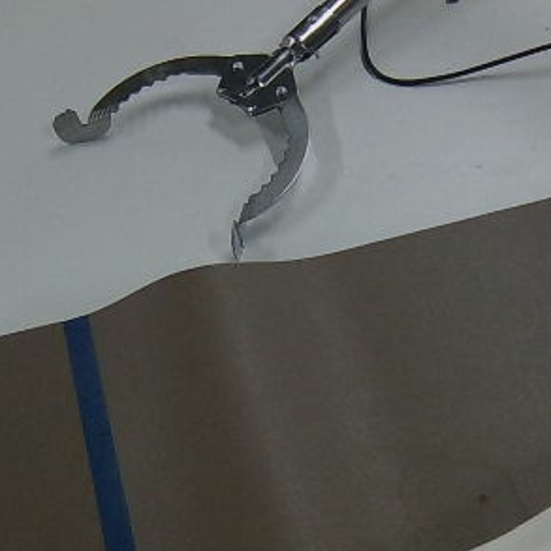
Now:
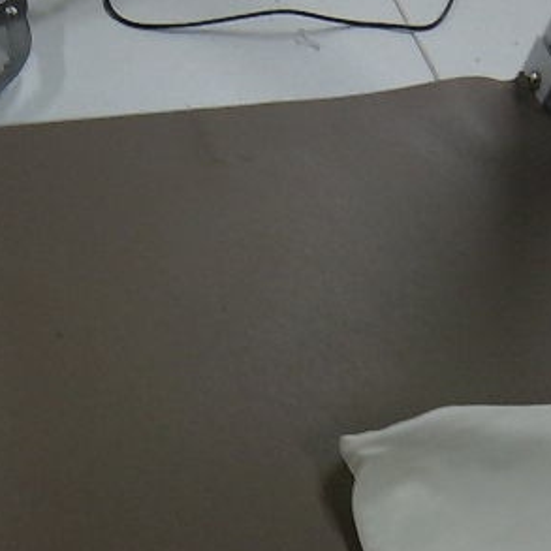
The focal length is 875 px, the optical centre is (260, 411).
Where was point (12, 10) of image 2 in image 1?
[282, 91]
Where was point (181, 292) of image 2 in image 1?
out of view
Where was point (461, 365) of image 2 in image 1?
out of view
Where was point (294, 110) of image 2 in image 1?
out of view
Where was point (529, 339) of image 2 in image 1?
out of view
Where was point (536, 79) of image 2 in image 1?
out of view
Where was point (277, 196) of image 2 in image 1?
out of view
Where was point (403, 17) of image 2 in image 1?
out of view
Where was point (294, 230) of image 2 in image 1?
out of view
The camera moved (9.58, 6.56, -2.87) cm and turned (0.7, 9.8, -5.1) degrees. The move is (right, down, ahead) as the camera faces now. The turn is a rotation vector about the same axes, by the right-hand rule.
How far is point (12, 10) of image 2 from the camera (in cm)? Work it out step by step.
In image 1: (282, 91)
Lens distortion: small
Without the rotation = (282, 91) rotated by (-0.7, -9.8, 5.1) degrees = (160, 97)
Parallax in x = 160 − 12 = 148 px
Pixels from centre = 160 − 260 = -100 px
Depth = (focal length × move right − pixels from centre × move ahead) ÷ parallax = (875 × 9.58 − (-100) × (-2.87)) ÷ 148 = (8382.5 − 287) ÷ 148 = 8095.5 ÷ 148 = 54.7 cm
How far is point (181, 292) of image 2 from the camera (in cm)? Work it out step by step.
In image 1: out of view, so can't triangulate
Estimated depth ≈ 34.8 cm
